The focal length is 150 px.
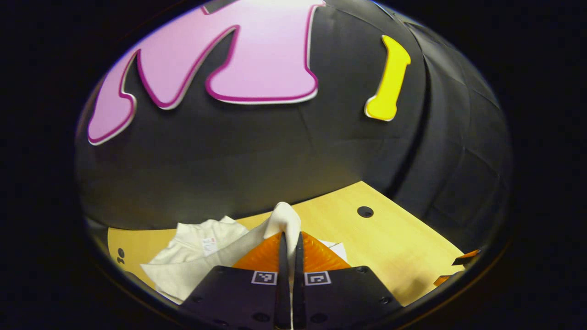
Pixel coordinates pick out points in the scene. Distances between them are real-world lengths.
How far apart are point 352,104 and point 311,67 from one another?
110 millimetres

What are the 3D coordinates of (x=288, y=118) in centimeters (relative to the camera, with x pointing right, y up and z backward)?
(-0.7, 7.7, -19.1)

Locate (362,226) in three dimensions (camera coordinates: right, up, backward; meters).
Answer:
(0.183, -0.173, -0.327)

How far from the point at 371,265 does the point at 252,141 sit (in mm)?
357

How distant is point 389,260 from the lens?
217 millimetres

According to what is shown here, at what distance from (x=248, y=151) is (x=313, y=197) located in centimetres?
28.2

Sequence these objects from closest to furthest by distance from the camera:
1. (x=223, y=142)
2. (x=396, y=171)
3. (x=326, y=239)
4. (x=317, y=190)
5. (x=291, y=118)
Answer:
(x=223, y=142), (x=291, y=118), (x=326, y=239), (x=317, y=190), (x=396, y=171)

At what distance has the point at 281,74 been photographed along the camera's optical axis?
131 mm

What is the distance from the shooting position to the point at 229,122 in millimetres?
156

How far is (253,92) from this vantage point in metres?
0.137

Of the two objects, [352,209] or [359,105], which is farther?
[352,209]

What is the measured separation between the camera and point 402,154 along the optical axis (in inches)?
19.08

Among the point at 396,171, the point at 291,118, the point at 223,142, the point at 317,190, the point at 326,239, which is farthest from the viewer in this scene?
the point at 396,171

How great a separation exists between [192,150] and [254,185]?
0.130 m

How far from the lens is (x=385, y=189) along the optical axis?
568 millimetres

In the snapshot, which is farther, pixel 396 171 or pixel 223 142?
pixel 396 171

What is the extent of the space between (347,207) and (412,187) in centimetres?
39.0

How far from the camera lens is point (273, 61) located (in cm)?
11.5

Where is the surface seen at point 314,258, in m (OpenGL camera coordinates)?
(0.015, -0.071, -0.082)

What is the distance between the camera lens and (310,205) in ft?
1.331

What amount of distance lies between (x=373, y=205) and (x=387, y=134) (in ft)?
0.800

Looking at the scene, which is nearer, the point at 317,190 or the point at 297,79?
the point at 297,79

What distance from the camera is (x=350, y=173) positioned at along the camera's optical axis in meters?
0.394
